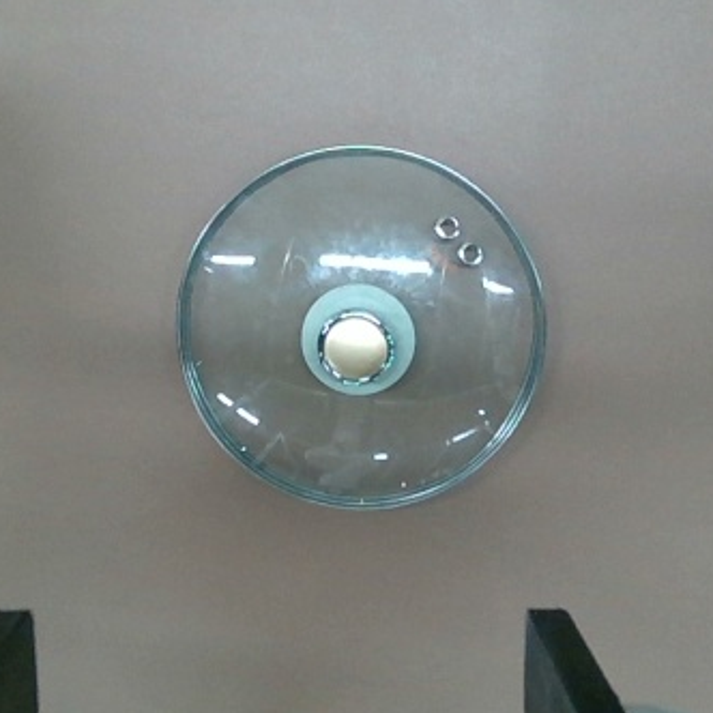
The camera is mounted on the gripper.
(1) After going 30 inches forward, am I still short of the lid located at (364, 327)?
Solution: Nope
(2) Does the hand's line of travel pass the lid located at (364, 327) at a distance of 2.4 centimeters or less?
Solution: Nope
